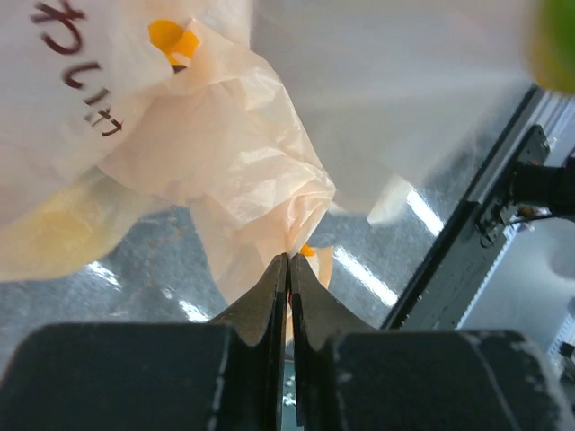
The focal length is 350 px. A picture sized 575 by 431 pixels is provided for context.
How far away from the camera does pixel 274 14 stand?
1.063ft

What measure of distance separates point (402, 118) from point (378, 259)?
176 millimetres

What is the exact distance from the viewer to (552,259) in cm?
68.5

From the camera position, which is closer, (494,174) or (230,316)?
(230,316)

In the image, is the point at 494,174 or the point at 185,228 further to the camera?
the point at 494,174

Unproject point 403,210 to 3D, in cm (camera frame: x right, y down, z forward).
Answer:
(14.2, -0.8, 45.0)

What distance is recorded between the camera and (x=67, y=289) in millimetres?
275

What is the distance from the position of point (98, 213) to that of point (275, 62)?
207 millimetres

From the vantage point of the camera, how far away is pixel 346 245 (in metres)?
0.411

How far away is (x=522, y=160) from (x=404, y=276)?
0.920 ft

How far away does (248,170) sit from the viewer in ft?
0.533

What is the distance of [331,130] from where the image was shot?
375mm

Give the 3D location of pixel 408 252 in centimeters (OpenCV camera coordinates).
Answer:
(15.4, 4.8, 46.9)

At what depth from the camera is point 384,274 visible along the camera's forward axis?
453mm

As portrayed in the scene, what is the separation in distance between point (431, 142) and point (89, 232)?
0.398m

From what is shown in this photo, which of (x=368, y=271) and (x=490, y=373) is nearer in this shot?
(x=490, y=373)

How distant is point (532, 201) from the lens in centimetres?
51.8

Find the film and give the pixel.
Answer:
(286, 211)
